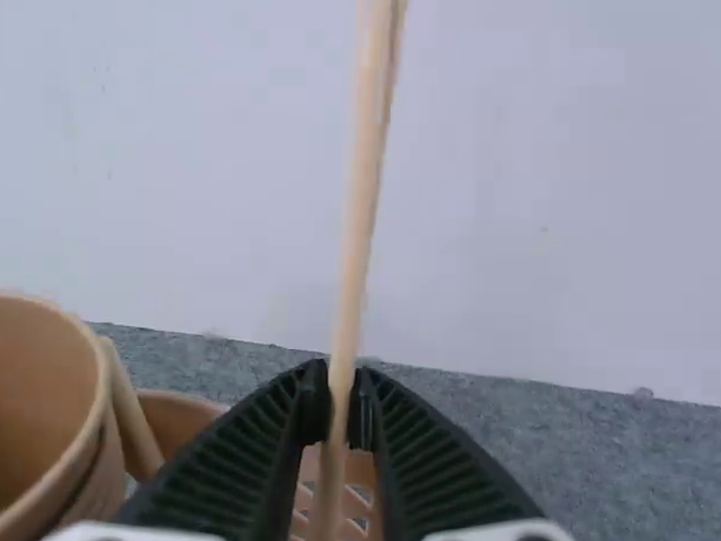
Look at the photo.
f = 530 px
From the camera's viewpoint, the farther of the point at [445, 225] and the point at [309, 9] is the point at [445, 225].
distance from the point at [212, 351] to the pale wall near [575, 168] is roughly two hundred sixty-seven millimetres
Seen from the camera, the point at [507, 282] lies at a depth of three hundred thirty-six millimetres.
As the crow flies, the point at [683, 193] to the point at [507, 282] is one hundred six millimetres.
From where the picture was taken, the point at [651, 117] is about two hundred sixty millimetres away.
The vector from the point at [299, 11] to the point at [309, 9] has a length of five millimetres.
